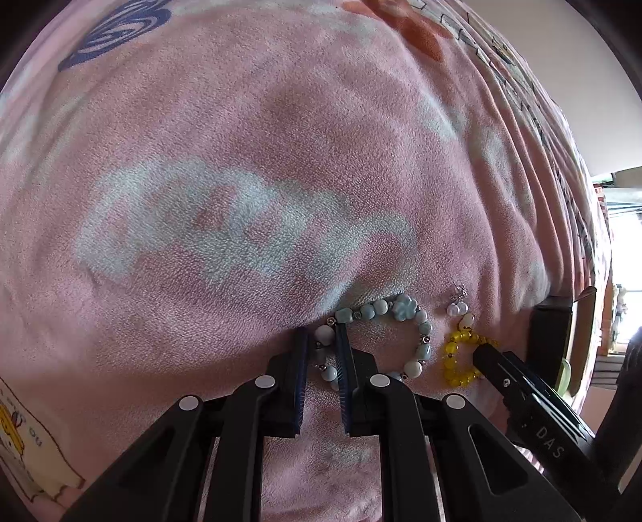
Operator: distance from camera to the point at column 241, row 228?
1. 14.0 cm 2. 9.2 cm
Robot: 2.
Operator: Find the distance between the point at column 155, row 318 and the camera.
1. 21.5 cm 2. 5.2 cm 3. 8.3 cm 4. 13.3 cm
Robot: 3.
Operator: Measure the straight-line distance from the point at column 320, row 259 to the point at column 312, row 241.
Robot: 0.8 cm
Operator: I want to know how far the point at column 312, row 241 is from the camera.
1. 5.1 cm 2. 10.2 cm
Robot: 2.
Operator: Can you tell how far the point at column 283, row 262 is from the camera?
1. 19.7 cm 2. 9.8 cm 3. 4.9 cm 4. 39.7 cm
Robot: 2.
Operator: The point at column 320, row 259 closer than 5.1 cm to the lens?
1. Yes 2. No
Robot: 2.
